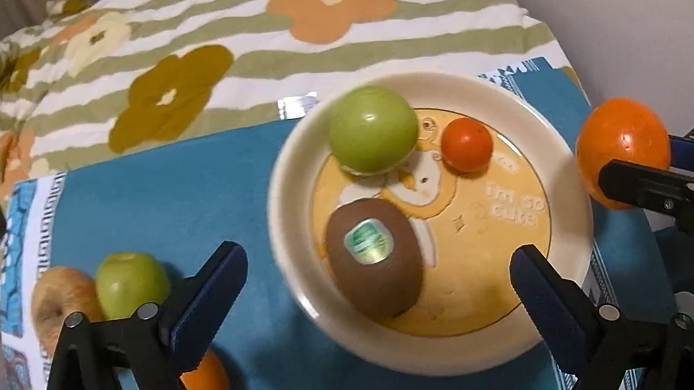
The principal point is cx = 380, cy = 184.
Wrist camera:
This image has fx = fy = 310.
### Tell me the coordinates of the green apple in the camera's frame of reference, where the axes are x forward, y left, z up, in centimeters.
(17.7, 0.3, 1.3)

### Write the position of the kiwi relative to the camera as x, y, z, in centimeters, using the axes x forward, y left, z up.
(14.1, 0.3, -5.0)

